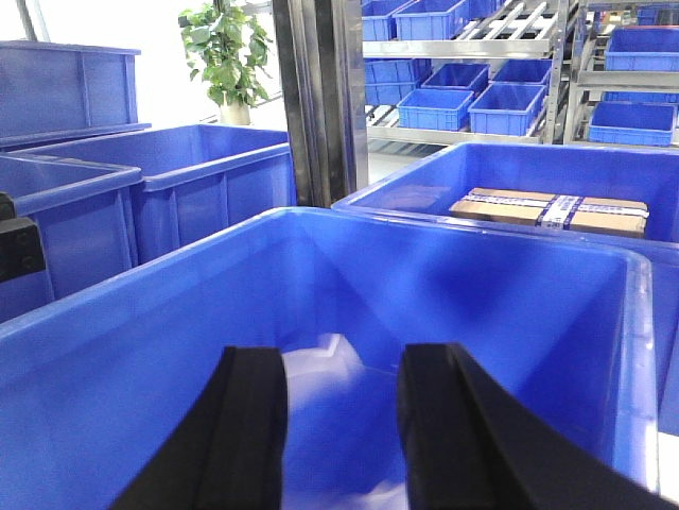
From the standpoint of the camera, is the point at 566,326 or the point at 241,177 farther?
the point at 241,177

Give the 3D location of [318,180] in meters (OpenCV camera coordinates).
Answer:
(-0.041, -0.091, 0.842)

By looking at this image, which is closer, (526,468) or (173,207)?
(526,468)

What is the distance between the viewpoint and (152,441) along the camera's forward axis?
37.3cm

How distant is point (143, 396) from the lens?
0.366m

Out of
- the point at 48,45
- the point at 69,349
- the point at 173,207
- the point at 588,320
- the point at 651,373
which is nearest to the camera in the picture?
the point at 651,373

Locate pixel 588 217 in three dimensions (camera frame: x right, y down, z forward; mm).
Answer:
(315, -25, 685)

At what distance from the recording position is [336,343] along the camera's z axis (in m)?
0.527

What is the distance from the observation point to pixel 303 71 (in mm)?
774

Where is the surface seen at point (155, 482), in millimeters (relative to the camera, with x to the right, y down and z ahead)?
(-25, 33, 70)

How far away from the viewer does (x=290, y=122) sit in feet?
2.549

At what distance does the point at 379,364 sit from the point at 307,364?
71 mm

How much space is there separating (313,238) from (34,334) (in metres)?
0.264

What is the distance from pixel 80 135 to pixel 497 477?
1.085 metres

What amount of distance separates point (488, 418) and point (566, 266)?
34.5cm

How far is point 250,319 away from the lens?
18.72 inches

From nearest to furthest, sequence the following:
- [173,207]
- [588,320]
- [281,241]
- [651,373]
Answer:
[651,373], [588,320], [281,241], [173,207]

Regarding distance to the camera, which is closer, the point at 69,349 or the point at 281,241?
the point at 69,349

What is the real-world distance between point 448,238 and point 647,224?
1.493 ft

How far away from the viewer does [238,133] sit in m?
1.010

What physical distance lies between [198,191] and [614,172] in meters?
0.585

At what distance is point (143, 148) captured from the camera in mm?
952

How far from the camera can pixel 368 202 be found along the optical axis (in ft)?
1.844
